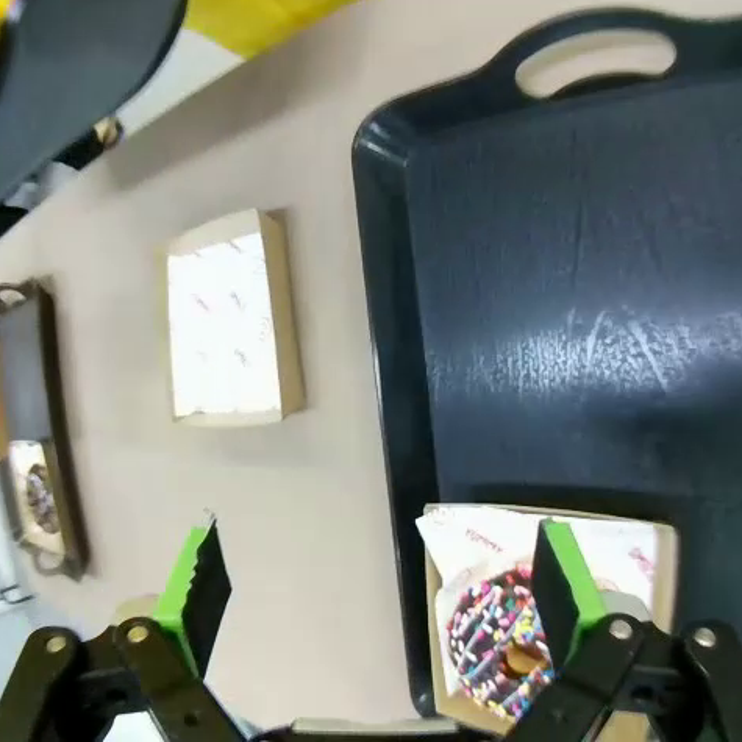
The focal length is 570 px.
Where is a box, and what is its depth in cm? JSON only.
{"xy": [235, 371], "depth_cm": 41.2}
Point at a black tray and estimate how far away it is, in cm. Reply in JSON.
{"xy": [613, 266], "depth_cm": 25.6}
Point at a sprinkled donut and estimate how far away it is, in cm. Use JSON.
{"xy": [499, 652], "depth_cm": 27.1}
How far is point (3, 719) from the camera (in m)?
0.06
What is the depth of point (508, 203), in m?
0.28
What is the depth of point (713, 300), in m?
0.23
